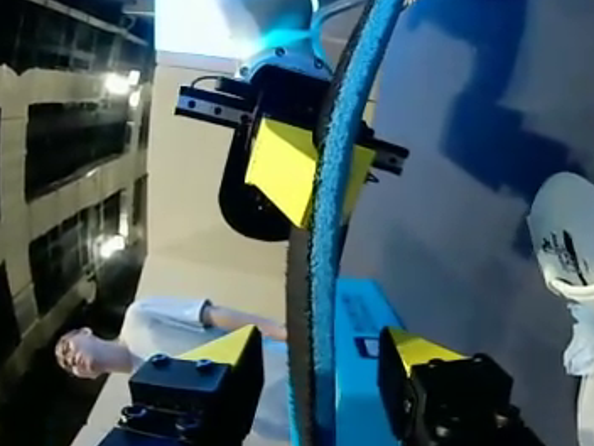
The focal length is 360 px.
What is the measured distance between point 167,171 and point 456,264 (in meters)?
2.262

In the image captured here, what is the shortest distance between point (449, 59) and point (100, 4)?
16.487ft

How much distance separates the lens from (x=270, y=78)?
189 mm

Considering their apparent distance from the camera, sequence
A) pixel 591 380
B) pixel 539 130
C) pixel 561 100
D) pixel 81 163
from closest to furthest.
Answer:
pixel 591 380 < pixel 561 100 < pixel 539 130 < pixel 81 163

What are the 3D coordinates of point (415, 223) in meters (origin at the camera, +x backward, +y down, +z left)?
(-0.580, 0.003, -0.200)

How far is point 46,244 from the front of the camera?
393.6 centimetres

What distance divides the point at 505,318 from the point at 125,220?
20.929 feet

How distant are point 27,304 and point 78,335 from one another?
12.768 feet

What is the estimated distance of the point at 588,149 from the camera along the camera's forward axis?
0.228 metres

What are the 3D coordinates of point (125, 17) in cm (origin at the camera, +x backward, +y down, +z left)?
(-421.4, -295.3, 261.9)

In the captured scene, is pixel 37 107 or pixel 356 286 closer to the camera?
pixel 356 286

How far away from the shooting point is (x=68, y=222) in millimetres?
4329

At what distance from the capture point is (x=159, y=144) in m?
2.277

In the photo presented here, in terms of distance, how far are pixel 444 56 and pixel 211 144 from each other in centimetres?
194.6

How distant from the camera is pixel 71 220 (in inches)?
173.17

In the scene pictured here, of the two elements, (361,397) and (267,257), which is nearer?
(361,397)

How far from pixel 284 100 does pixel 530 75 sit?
305 millimetres

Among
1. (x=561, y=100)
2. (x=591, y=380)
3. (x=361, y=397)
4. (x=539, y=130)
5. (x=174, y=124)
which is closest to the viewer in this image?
(x=591, y=380)

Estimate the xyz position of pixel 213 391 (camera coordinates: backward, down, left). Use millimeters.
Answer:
(-77, 40, 20)

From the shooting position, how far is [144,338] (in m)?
1.067

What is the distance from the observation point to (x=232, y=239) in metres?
2.570

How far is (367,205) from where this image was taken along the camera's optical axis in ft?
2.897

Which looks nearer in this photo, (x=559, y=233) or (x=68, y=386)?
(x=559, y=233)
